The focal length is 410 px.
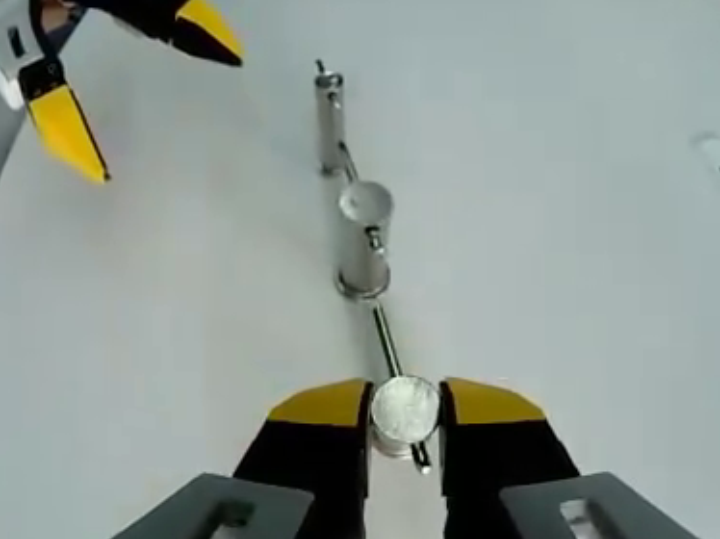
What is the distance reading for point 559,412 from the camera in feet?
0.547

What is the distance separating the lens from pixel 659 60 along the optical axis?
0.996 ft

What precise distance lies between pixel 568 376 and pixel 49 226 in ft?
1.011

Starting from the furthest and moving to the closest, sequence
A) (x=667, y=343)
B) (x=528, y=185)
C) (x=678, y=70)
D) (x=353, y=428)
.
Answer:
1. (x=678, y=70)
2. (x=528, y=185)
3. (x=667, y=343)
4. (x=353, y=428)

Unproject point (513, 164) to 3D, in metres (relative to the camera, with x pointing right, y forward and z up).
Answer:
(0.094, 0.231, 0.062)

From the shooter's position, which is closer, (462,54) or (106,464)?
(106,464)

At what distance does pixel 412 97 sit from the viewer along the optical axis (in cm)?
25.6

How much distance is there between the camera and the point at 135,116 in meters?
0.247

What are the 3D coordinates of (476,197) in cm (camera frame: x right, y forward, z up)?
(6.5, 21.9, 3.9)

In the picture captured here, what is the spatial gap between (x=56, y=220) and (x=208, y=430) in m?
0.165

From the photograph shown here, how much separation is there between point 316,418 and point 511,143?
0.214 m

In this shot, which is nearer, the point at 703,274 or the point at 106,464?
the point at 106,464

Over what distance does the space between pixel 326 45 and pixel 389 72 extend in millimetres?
60

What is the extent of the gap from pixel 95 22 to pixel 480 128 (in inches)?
16.56

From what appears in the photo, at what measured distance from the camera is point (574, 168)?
0.231 metres

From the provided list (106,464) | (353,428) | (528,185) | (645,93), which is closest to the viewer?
(353,428)

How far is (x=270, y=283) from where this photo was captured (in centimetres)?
19.5

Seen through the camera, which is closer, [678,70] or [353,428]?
[353,428]

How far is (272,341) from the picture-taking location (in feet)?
0.600

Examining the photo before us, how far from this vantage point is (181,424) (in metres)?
0.164

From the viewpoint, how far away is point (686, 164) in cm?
23.7

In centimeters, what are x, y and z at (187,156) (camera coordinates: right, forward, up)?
(-10.8, 23.1, 6.6)

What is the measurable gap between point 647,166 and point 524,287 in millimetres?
151
